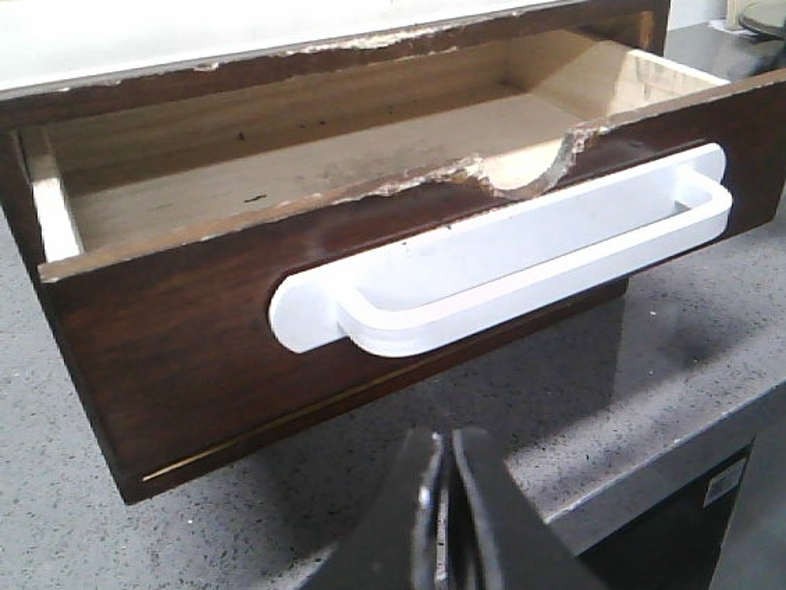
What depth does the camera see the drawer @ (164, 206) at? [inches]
~14.2 in
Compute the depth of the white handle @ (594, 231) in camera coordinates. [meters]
~0.278 m
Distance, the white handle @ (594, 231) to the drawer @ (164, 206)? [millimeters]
~225 mm
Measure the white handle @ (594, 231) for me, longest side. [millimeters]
~183 mm
